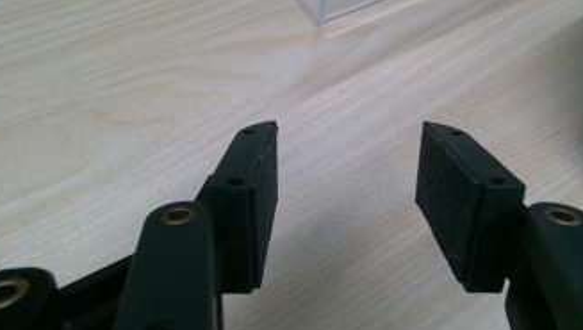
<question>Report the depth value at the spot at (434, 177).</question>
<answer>About 9.6 centimeters from the camera.</answer>
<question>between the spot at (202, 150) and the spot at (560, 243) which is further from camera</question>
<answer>The spot at (202, 150) lies farther out.</answer>
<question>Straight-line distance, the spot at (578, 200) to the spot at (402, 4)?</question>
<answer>Roughly 11.6 centimeters.</answer>
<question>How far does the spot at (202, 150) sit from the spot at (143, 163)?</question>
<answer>Best guess: 2.0 centimeters.</answer>
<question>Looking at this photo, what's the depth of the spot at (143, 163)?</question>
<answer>The spot at (143, 163) sits about 14.0 centimeters away.</answer>
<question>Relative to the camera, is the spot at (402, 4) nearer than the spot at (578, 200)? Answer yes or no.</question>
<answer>No</answer>
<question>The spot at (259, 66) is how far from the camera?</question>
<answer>Depth: 16.2 centimeters.</answer>
